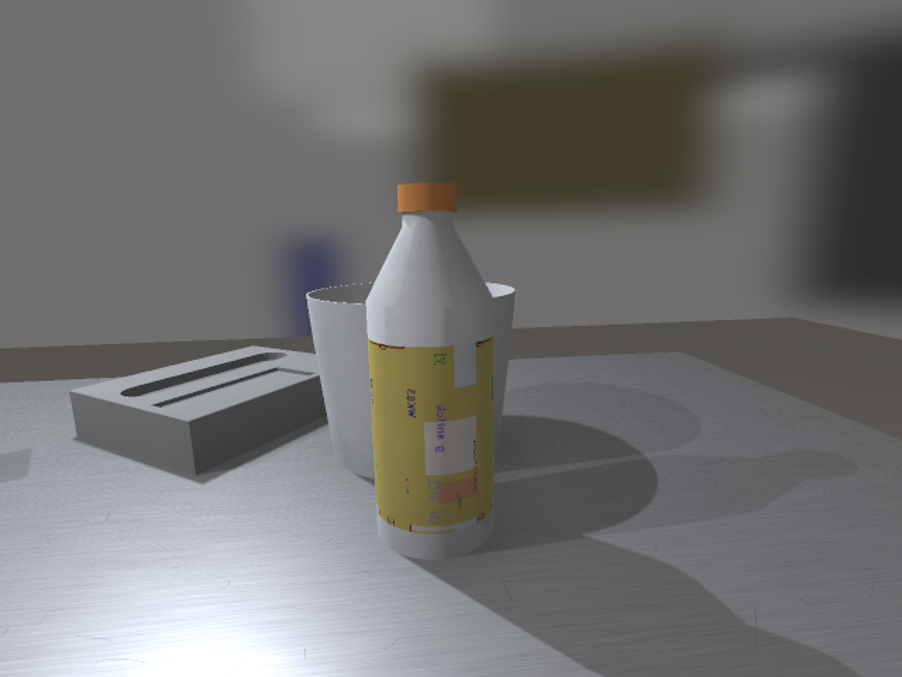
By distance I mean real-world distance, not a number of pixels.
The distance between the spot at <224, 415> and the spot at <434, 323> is 22.2 cm.
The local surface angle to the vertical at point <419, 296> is 29 deg.
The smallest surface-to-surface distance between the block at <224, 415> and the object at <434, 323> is 14.9 cm.
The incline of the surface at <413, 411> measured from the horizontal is 90 deg.
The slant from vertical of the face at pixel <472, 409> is 0 deg.
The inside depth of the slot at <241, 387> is 0.4 cm.
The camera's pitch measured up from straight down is 78 deg.
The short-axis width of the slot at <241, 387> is 5.1 cm.
